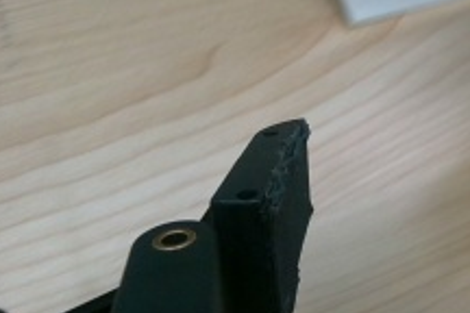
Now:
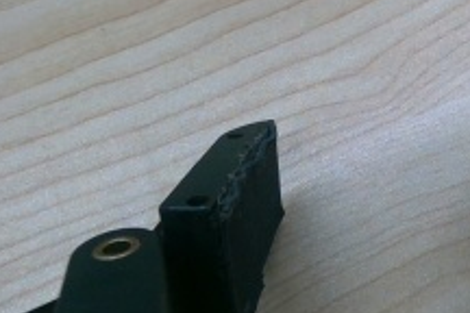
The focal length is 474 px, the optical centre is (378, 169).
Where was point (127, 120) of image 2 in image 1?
[61, 222]
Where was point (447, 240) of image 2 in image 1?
out of view
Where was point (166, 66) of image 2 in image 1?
[98, 175]
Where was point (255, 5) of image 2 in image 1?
[178, 125]
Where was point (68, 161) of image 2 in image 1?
[7, 257]
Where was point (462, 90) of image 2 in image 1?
[335, 206]
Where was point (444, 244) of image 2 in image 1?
out of view
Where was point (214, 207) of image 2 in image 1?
on the gripper
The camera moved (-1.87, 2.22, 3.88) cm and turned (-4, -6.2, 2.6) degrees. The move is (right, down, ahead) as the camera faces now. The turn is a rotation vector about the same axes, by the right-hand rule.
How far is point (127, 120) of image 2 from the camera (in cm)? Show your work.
Same point in image 1: (61, 222)
Lens distortion: small
With the camera's turn undone = (61, 222) rotated by (4, 6.2, -2.6) degrees = (134, 199)
Disparity in y = 199 - 120 = 79 px
Pixels from centre = 199 - 169 = 30 px
Depth = (focal length * move down - pixels from centre * move ahead) / disparity = (474 * 2.22 - 30 * 3.88) / 79 = (1052.28 - 116.4) / 79 = 935.88 / 79 = 11.8 cm
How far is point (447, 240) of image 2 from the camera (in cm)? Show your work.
Same point in image 1: out of view, so can't triangulate
Depth ≈ 10.6 cm
